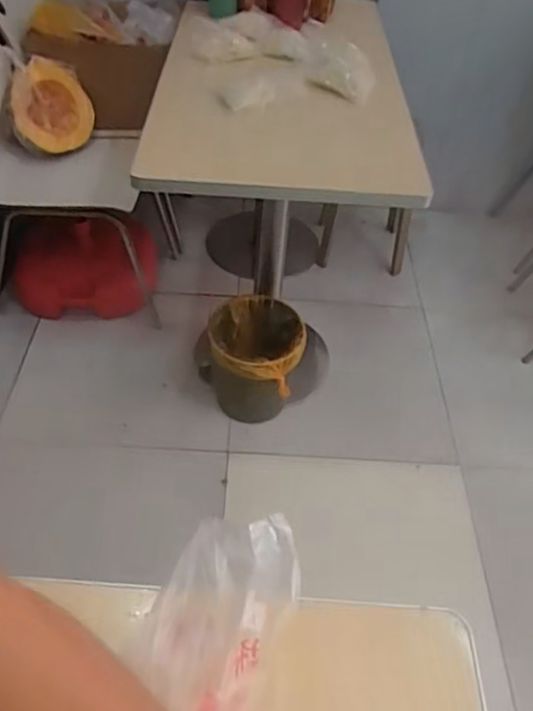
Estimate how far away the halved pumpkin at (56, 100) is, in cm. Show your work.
Opposite edges: (49, 59), (49, 155)
Physical span ≈ 26.4 cm
Apparent span = 155 - 59 = 96 px
Focal length ≈ 620 px
Depth = focal length · physical span / apparent span = 620 · 26.4 / 96 = 170.5 cm
